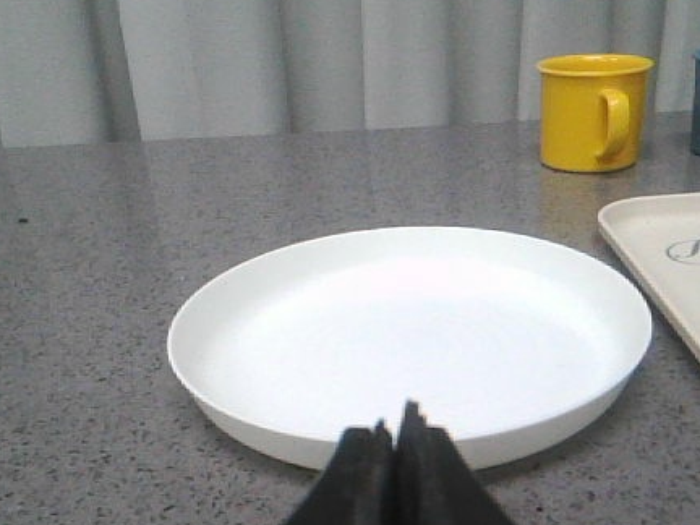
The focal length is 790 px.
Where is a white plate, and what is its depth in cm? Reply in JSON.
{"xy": [412, 341], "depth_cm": 33.7}
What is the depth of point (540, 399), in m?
0.286
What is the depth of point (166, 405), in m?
0.301
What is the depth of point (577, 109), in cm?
53.8
